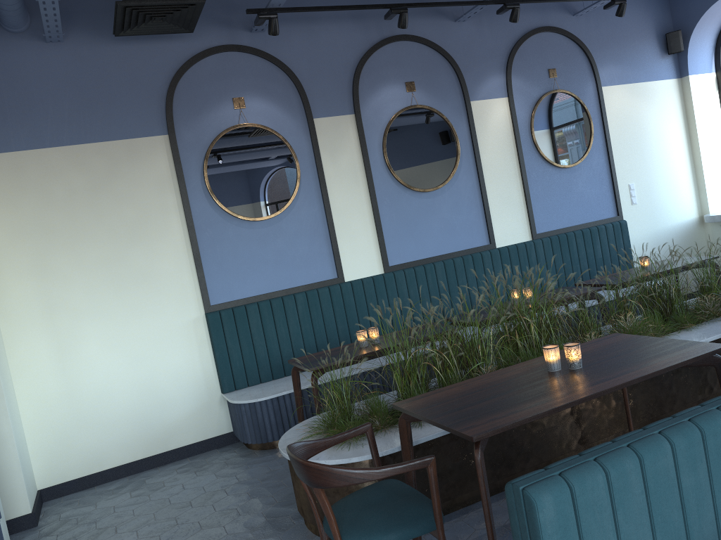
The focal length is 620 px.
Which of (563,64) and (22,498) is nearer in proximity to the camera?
(22,498)

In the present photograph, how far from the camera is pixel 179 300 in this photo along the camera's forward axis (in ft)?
17.1

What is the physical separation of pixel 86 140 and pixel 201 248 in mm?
1229

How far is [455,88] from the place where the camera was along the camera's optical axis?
20.7ft

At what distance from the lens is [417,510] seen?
246 centimetres

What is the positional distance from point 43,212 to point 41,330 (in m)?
0.91

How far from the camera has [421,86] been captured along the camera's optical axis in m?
6.16

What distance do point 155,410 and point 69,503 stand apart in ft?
2.94

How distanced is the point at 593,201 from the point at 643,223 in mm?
785

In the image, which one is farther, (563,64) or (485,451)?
(563,64)

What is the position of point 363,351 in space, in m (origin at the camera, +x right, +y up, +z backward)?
(0.02, -0.58, -4.39)

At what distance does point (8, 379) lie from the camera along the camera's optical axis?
4.59 metres

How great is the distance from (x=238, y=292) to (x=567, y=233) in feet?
11.9

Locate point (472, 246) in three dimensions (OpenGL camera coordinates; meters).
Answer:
(1.15, 0.24, -6.37)

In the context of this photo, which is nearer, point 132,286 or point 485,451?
point 485,451

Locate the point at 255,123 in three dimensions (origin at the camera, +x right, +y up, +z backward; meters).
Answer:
(-0.92, 1.29, -5.50)

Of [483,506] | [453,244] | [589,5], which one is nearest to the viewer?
[483,506]

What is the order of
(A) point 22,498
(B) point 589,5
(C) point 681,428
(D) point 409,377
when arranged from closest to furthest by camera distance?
(C) point 681,428 → (D) point 409,377 → (A) point 22,498 → (B) point 589,5

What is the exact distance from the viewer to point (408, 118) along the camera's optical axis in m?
6.08

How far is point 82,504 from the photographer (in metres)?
4.59

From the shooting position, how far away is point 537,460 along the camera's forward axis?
11.8ft

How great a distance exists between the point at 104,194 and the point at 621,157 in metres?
5.54

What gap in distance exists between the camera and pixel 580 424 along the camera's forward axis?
372cm
